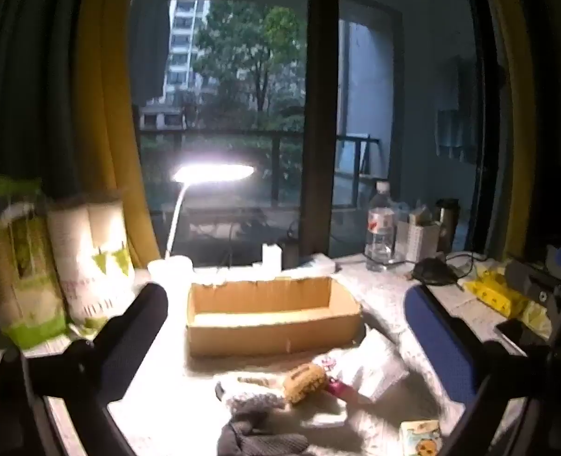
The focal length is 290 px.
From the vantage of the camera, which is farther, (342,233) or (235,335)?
(342,233)

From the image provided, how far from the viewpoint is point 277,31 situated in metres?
0.682

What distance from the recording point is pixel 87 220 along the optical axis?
36.9 cm

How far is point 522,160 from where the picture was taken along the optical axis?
0.686m

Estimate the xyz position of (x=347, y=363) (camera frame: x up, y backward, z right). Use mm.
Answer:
(-169, -315, 81)

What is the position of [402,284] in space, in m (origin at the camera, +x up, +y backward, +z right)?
(-0.137, -0.621, 0.288)

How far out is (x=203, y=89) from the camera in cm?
69.8

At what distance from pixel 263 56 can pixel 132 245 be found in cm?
61.4

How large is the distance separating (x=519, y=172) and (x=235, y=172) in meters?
0.933

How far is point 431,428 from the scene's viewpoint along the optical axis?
8.86 inches

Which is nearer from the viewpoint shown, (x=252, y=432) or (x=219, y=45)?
(x=252, y=432)

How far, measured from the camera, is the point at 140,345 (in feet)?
0.275

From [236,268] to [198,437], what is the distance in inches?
17.41

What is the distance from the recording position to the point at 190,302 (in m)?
0.440

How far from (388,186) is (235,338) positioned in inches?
19.33

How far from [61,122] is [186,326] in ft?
1.463

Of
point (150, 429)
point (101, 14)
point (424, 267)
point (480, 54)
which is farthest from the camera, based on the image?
point (480, 54)

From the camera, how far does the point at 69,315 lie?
0.367 meters

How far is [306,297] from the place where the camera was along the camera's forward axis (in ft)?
1.694

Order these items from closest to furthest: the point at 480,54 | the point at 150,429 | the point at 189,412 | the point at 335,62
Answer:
the point at 150,429 → the point at 189,412 → the point at 335,62 → the point at 480,54

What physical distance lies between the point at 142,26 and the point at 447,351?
0.963 meters

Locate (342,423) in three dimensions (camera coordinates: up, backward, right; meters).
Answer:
(-0.215, -0.251, 0.066)

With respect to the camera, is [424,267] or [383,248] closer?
[424,267]
